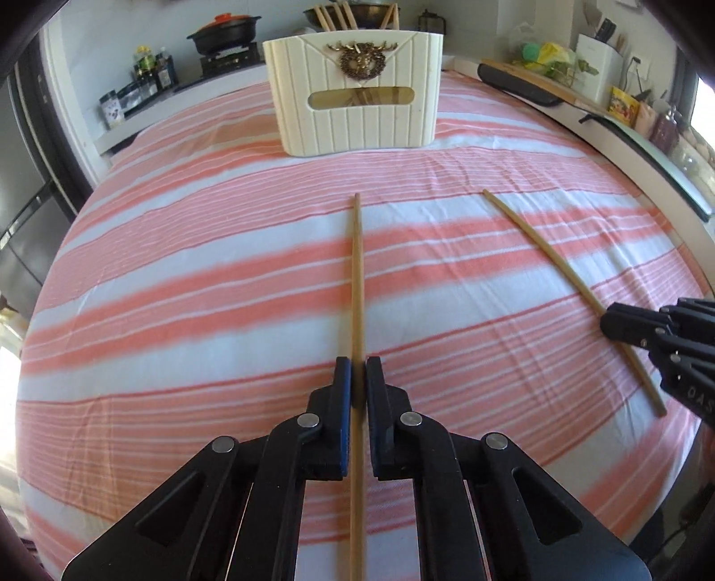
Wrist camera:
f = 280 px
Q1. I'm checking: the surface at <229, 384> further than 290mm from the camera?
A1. no

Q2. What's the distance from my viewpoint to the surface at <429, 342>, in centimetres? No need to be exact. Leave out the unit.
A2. 13

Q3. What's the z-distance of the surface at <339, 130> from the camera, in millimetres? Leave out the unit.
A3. 224

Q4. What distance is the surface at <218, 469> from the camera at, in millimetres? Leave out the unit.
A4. 52

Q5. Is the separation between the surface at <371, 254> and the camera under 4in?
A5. no

